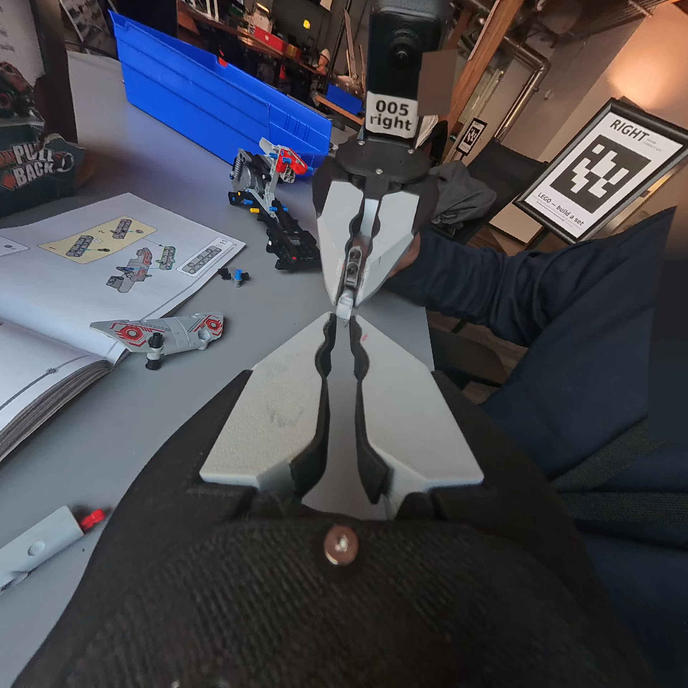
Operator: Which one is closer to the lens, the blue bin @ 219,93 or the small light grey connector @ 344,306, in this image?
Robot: small light grey connector
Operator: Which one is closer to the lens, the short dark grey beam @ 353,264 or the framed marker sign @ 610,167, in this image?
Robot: short dark grey beam
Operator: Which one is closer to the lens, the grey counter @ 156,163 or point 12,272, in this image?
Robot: point 12,272
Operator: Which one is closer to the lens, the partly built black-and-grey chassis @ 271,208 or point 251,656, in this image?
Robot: point 251,656
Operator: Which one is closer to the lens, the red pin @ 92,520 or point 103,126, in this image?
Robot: red pin @ 92,520
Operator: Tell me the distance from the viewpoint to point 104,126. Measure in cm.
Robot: 38
